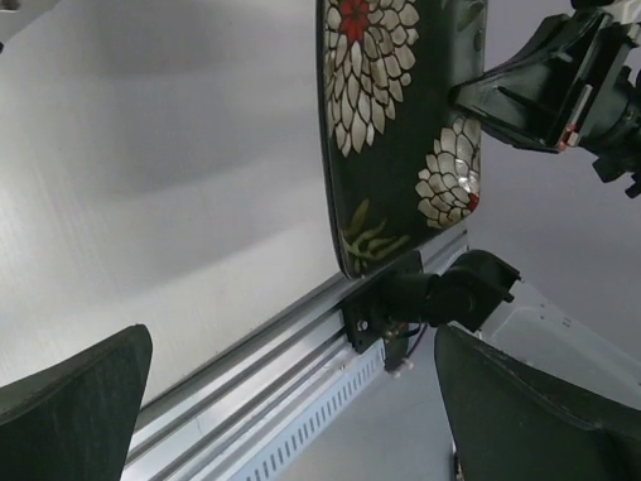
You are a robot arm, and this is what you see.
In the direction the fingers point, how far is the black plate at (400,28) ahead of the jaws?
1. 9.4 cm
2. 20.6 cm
2.
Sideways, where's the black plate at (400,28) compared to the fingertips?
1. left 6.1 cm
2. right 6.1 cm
2.
